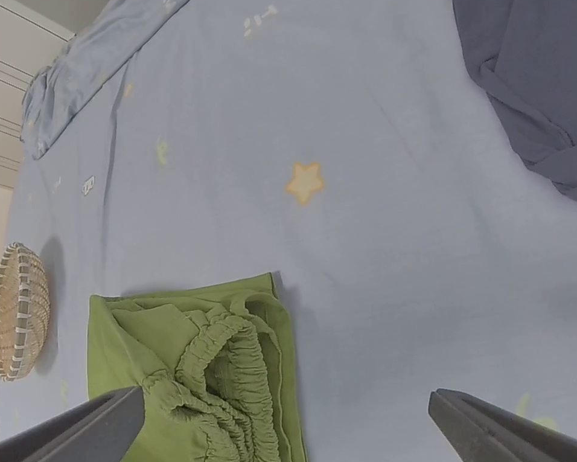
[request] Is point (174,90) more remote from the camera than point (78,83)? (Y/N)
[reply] N
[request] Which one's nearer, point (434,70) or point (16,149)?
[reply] point (434,70)
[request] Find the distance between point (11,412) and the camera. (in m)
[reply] 0.586 m
